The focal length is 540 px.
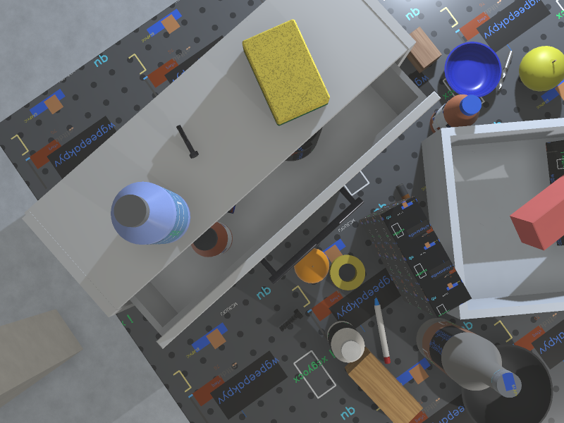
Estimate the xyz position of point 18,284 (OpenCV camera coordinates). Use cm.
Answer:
(-86.4, 23.9, 178.6)

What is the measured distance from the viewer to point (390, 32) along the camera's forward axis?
0.66 meters

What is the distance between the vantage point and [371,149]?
2.175ft

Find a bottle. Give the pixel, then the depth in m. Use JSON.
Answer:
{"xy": [345, 341], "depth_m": 0.839}

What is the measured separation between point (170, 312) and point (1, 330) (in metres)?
0.89

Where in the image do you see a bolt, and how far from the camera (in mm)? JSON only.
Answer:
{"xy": [187, 142], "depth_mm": 641}

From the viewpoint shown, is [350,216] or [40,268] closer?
[350,216]

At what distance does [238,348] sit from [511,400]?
485 mm

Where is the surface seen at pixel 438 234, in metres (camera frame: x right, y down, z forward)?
(0.265, 0.039, 0.919)

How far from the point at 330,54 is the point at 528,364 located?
64.6 centimetres

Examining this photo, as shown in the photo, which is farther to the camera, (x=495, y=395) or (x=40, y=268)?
(x=40, y=268)

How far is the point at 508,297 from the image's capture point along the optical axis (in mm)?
949

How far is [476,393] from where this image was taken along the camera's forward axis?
0.95m

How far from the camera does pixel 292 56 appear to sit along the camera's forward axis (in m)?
0.63

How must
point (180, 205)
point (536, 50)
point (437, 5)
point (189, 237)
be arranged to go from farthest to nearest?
point (437, 5) > point (536, 50) > point (189, 237) > point (180, 205)

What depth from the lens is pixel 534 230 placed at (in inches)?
33.30

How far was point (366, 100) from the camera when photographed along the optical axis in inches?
31.79

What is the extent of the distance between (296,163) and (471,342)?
35.5cm

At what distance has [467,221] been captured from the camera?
0.97 metres
